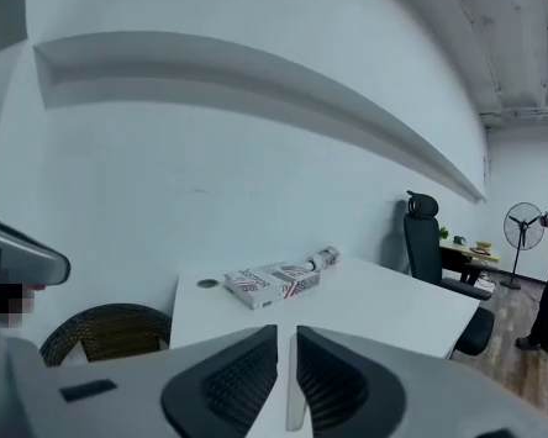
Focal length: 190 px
camera-nearest of the spot at pixel (417, 311) and the spot at pixel (365, 161): spot at pixel (417, 311)
camera-nearest of the spot at pixel (361, 164) and the spot at pixel (278, 83): spot at pixel (278, 83)
camera-nearest of the spot at pixel (300, 290) and the spot at pixel (217, 193): spot at pixel (300, 290)
the spot at pixel (393, 153) observed depth (centimeters): 104.4
direct distance the spot at pixel (365, 161)–the spot at pixel (361, 164) (centimeters): 5.1
the spot at pixel (417, 311) ↔ the spot at pixel (217, 193) distance (centimeters): 70.6
the spot at pixel (393, 153) → the spot at pixel (278, 83) length (centimeters): 83.9
